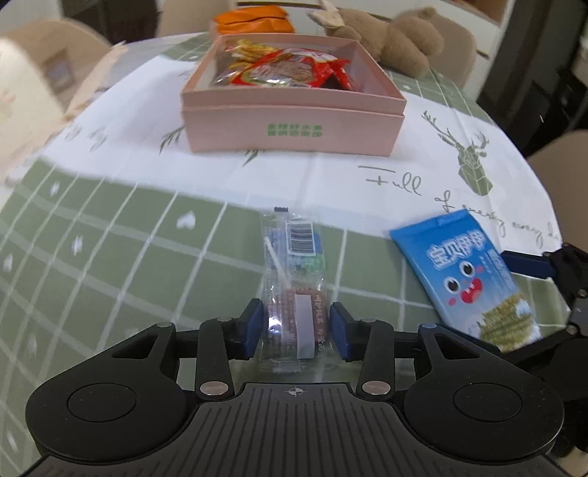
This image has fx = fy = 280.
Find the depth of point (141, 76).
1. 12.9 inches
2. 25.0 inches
1
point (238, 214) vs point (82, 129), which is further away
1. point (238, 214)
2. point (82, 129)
2
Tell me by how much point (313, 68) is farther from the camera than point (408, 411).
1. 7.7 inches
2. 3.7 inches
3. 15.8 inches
1
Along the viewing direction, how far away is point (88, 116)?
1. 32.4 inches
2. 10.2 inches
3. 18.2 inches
2
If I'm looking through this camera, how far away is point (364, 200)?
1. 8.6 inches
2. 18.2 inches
1
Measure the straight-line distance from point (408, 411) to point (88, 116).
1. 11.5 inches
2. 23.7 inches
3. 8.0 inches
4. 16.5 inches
4
